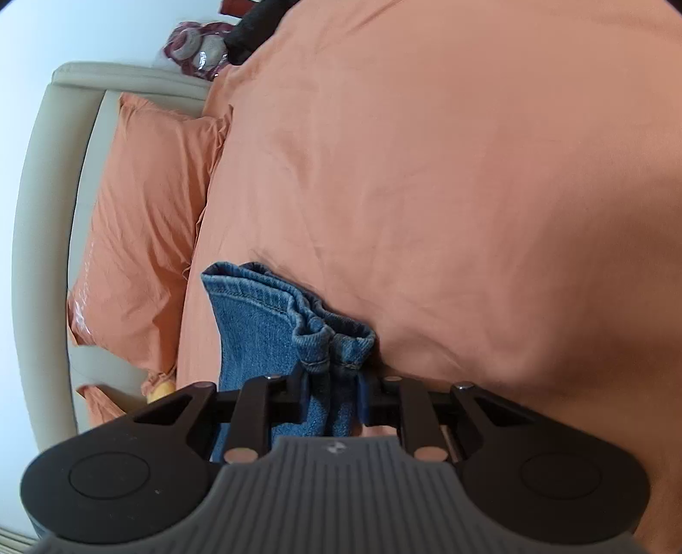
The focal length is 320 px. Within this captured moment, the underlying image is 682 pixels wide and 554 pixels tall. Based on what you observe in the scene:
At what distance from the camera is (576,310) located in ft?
0.21

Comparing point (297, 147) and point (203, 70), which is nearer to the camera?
point (297, 147)

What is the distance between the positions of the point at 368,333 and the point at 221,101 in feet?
2.53

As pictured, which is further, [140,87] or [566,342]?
[140,87]

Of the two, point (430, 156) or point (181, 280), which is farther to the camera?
point (181, 280)

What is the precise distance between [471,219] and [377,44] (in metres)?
0.14

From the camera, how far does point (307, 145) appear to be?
210mm

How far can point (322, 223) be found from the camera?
179mm

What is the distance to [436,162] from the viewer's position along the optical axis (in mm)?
113

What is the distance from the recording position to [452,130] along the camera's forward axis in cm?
10.7

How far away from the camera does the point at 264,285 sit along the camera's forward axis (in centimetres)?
18.6

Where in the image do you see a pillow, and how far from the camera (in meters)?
(143, 220), 0.584 meters

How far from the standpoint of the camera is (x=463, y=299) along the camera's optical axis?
0.10m

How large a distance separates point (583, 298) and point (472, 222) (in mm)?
45

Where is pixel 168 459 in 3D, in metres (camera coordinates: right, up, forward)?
(-0.034, -0.036, 0.048)

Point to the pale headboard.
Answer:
(44, 211)

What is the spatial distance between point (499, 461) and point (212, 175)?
2.201 ft

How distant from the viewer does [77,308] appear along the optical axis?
64.9cm

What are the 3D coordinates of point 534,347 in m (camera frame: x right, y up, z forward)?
(0.053, -0.019, 0.074)

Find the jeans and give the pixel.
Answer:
(272, 323)
